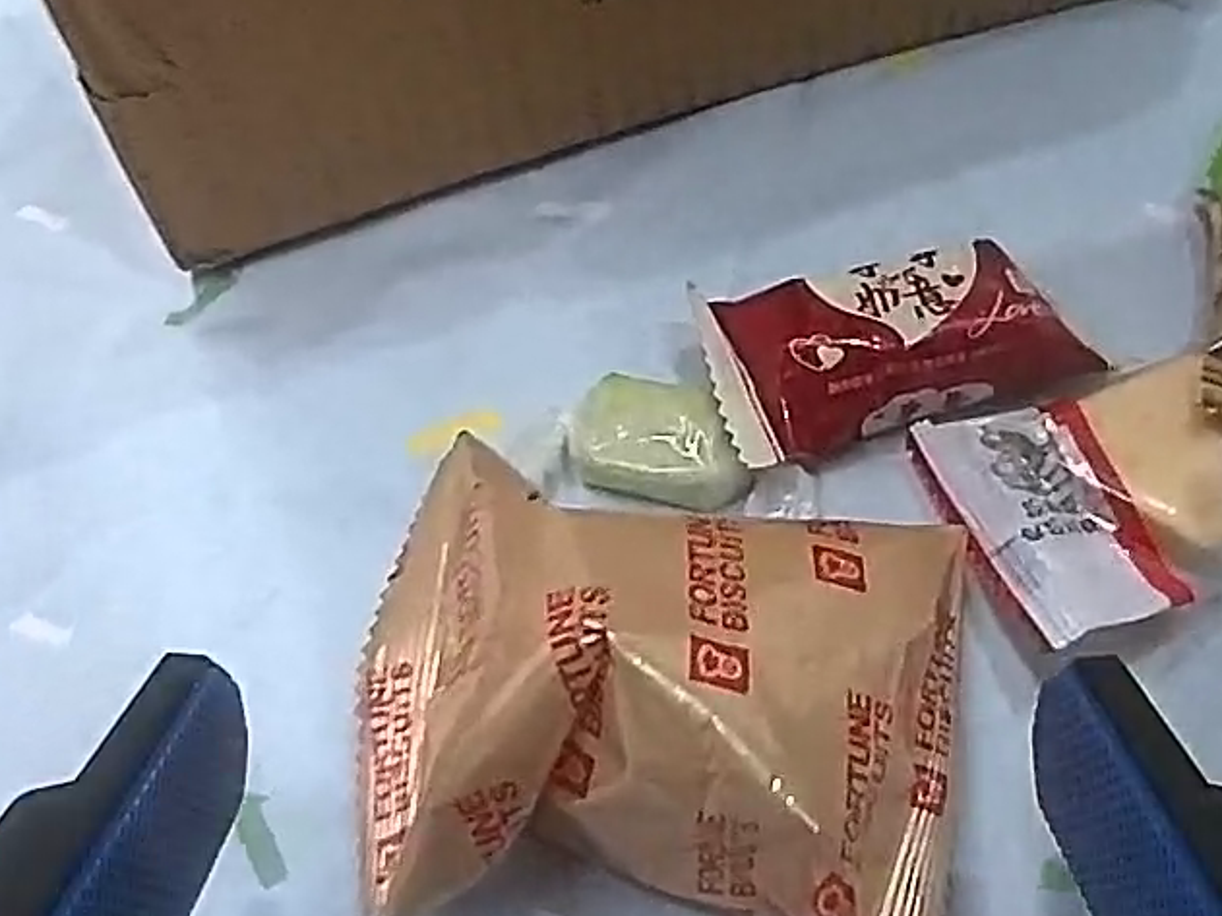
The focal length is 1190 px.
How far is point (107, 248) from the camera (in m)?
0.22
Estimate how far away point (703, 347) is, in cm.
19.3
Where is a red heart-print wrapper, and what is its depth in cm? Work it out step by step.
Location: (897, 328)
Edges: (715, 394), (1052, 306)
Apparent size = sqrt((1052 - 715)**2 + (394 - 306)**2) = 348 px
True size ~ 5.3 cm
Distance = focal length * true size / apparent size = 1190 * 5.3 / 348 = 18.1 cm
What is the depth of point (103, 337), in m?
0.21
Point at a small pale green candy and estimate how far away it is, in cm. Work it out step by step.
Location: (655, 444)
Edges: (566, 429), (739, 455)
Apparent size = sqrt((739 - 566)**2 + (455 - 429)**2) = 175 px
True size ~ 2.6 cm
Distance = focal length * true size / apparent size = 1190 * 2.6 / 175 = 17.7 cm
